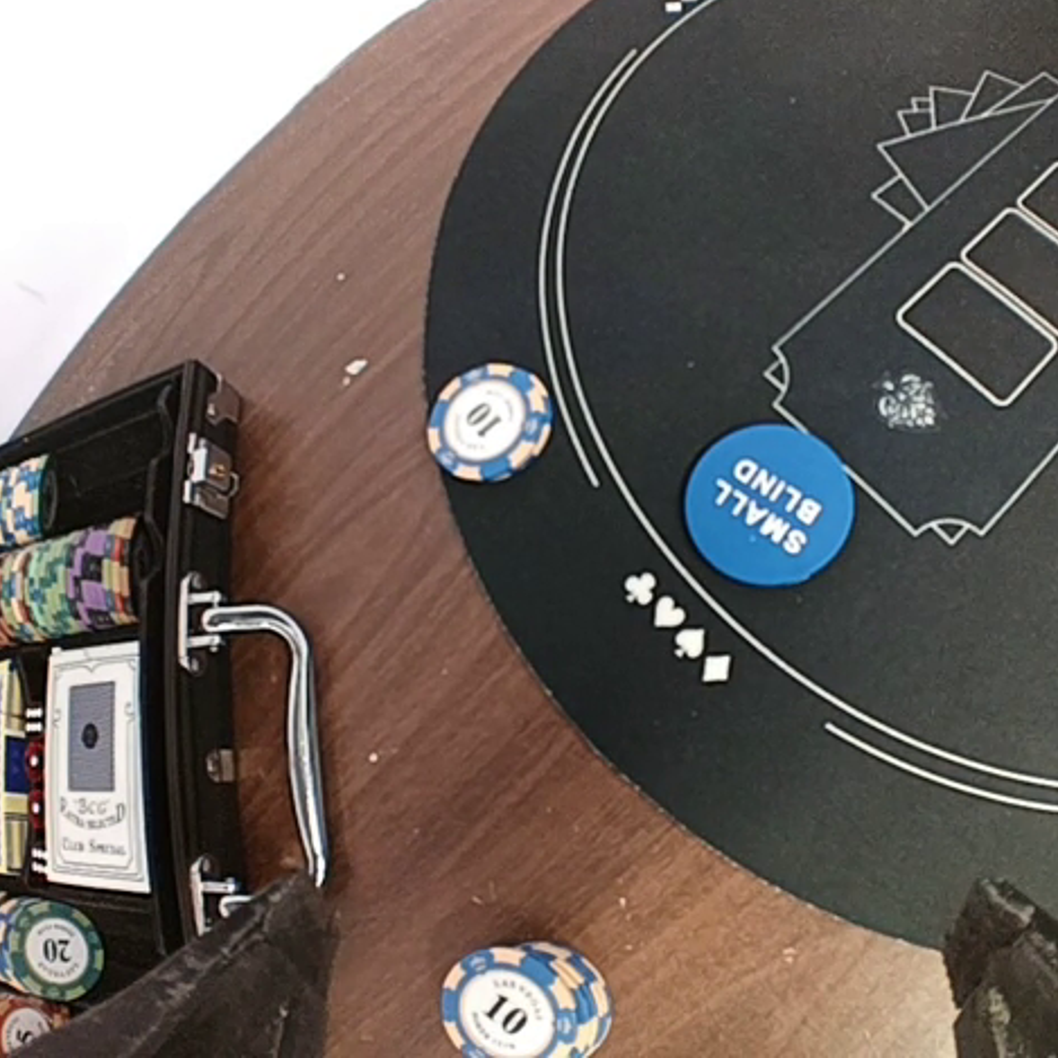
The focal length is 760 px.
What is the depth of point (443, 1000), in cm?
18.2
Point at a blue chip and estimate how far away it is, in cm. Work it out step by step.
Pixel: (770, 506)
Opposite edges: (684, 505), (853, 505)
Apparent size = 853 - 684 = 169 px
True size ≈ 4.9 cm
Distance from the camera = focal length × true size / apparent size = 760 × 4.9 / 169 = 22.0 cm
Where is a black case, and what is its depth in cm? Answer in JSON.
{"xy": [172, 425], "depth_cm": 24.1}
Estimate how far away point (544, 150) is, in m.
0.276
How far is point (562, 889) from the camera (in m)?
0.205
